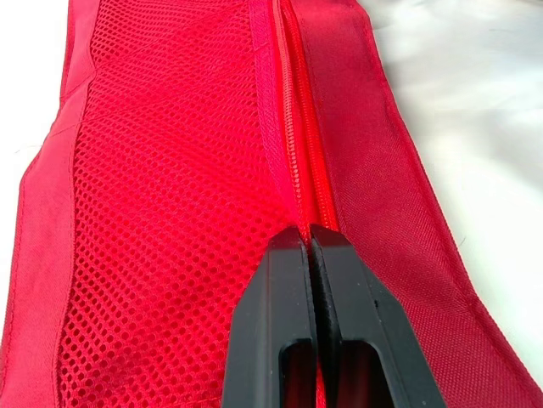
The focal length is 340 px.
Between pixel (522,188) and pixel (402,60), the more distant from the lens is pixel (402,60).
In camera coordinates, pixel (87,255) has a depth of 12.8 cm.
The red pouch near (170,169) lies at roughly 12.9 cm from the camera.
The depth of pixel (431,186) is 12.1 cm.
Pixel (337,365) is at a depth of 6.1 cm.
By my estimate, pixel (259,57) is 13.9 cm from the camera.
